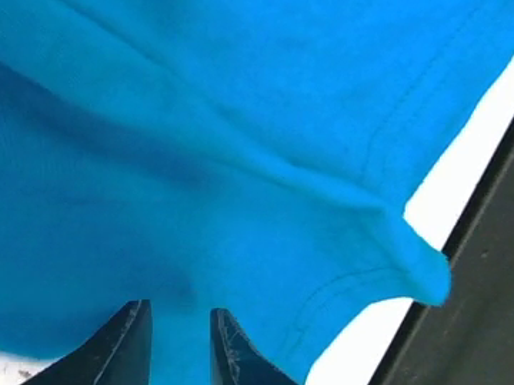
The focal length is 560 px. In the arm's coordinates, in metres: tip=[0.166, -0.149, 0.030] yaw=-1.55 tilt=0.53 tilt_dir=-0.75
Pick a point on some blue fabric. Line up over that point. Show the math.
Blue fabric: at (30, 119)
Going straight down, the gripper lands at: (156, 283)
Error right in the image ≈ -0.029 m
Error up in the image ≈ 0.052 m
Image right, in the arm's axes = (cos(yaw), sin(yaw)) = (cos(-1.55), sin(-1.55)) = (0.021, -1.000)
Image up, in the arm's axes = (-sin(yaw), cos(yaw)) = (1.000, 0.021)
Move = error right × image right + error up × image up = -0.029 × (0.021, -1.000) + 0.052 × (1.000, 0.021) = (0.051, 0.030) m
Goal = tip + move = (0.166, -0.149) + (0.051, 0.030) = (0.217, -0.119) m
Distance to move = √(0.051² + 0.030²) = 0.059 m
Already lined up (within 0.02 m)? 0.059 ≥ 0.02, so no
